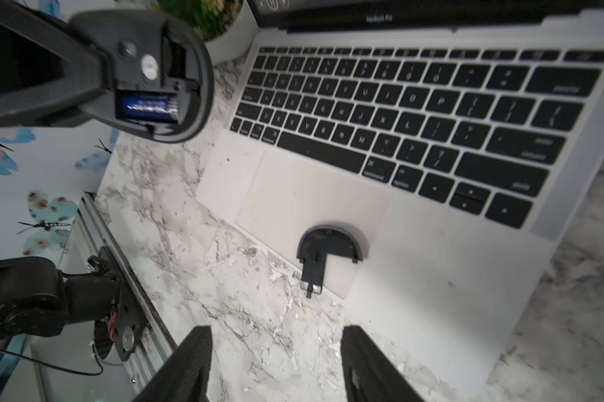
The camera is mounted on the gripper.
Input: Moving forward 30 centimetres along where it's aimed, does the hand stay short of the laptop @ (413, 127)? Write 1 for yes and 0 for no.
Output: 0
Input: Moving forward 7 centimetres along where it's aimed, does the hand stay short of the trackpad @ (302, 194)? Write 1 for yes and 0 for no.
Output: 1
Input: For alignment with the trackpad @ (302, 194), what lateral step should the arm take? Answer in cm.
Output: right: 2.4
Input: In order to align with the laptop @ (413, 127), should the arm translate left or right?
Output: right
Input: In the end effector frame, what up/down move lines me up with the laptop @ (413, 127)? Answer in cm.
Output: up: 6.0
